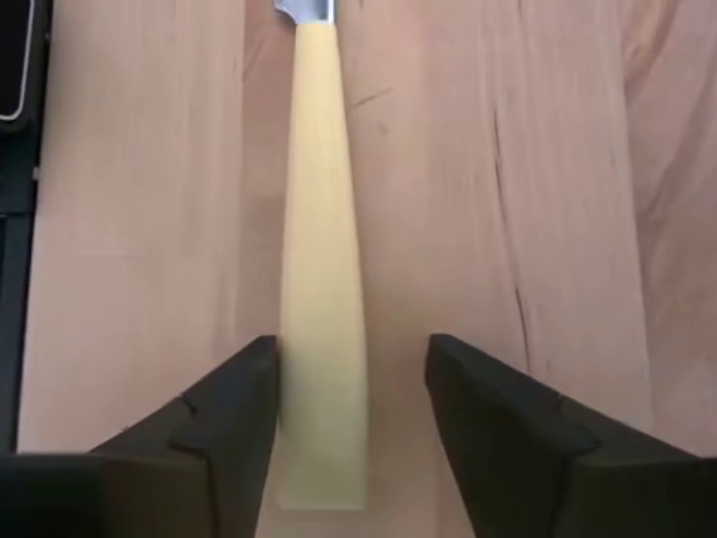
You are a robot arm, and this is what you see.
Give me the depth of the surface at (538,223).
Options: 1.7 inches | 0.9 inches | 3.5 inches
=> 3.5 inches
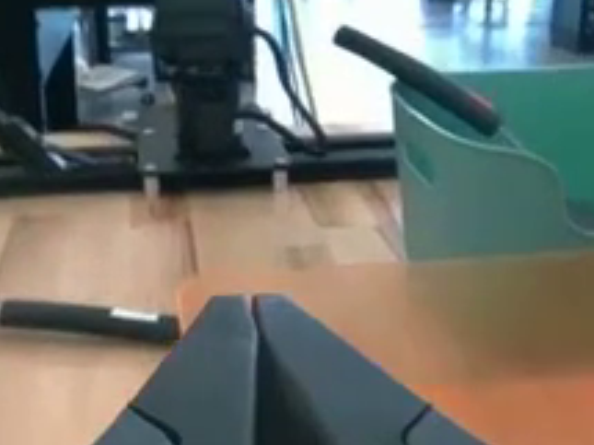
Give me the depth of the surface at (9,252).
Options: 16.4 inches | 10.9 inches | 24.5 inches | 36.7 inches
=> 24.5 inches
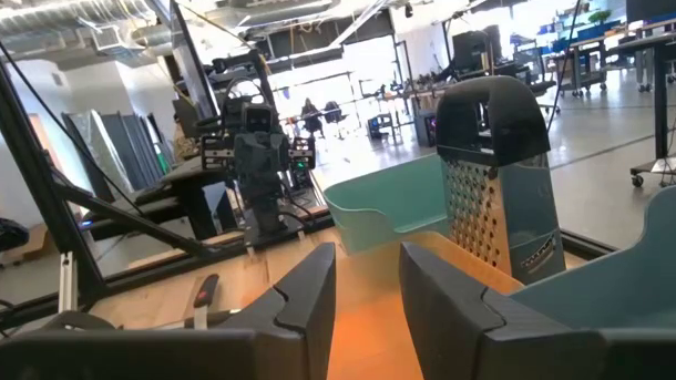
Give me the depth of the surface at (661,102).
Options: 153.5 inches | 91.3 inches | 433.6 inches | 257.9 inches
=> 91.3 inches
